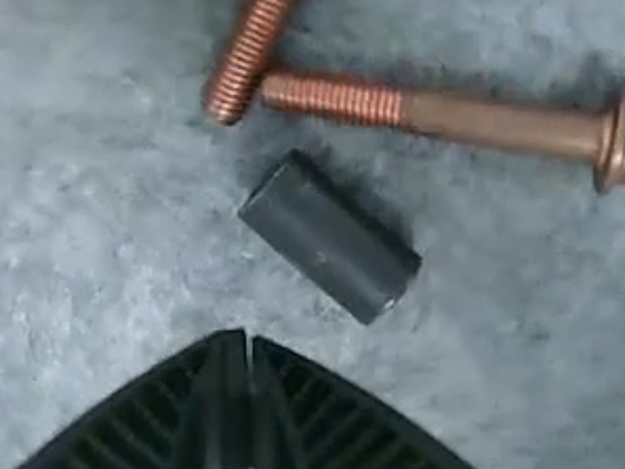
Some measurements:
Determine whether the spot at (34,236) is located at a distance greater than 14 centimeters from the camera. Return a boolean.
True
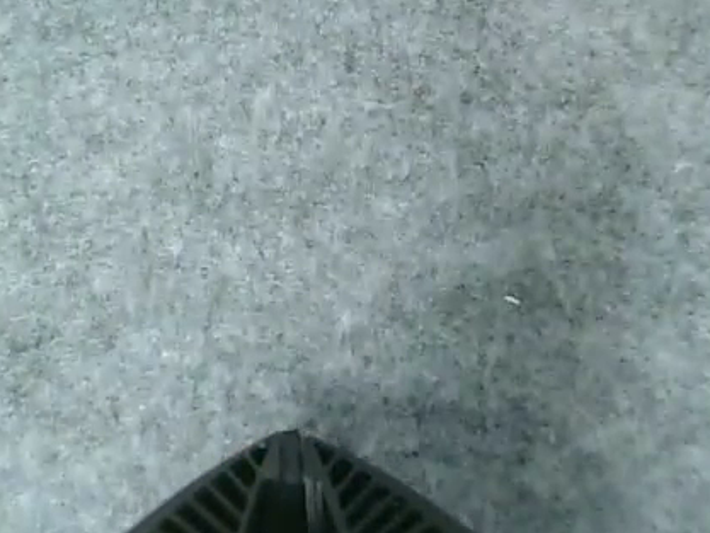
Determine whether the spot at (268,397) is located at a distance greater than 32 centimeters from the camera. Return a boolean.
False
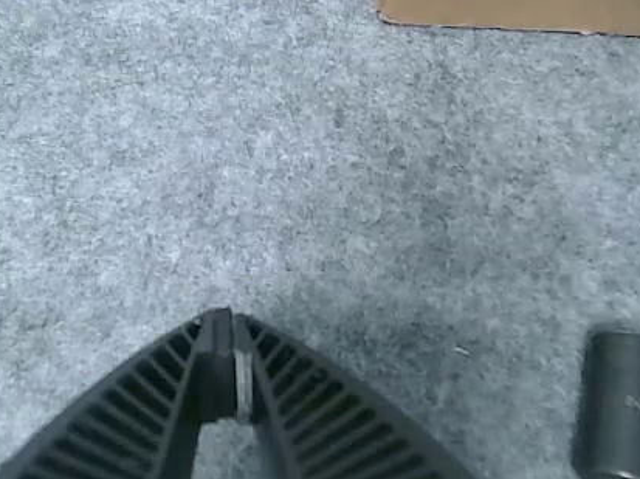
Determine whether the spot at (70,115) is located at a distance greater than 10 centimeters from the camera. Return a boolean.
True
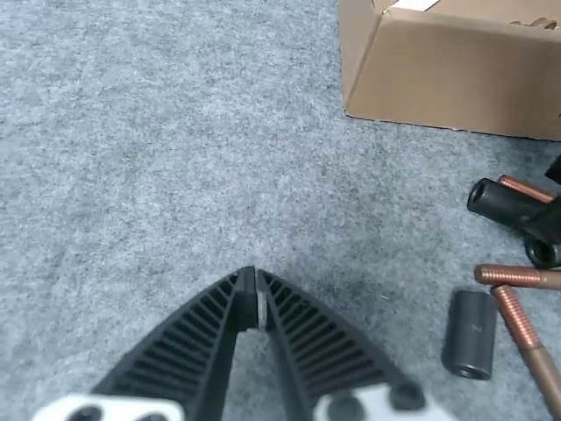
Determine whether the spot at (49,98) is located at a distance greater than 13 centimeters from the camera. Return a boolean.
True
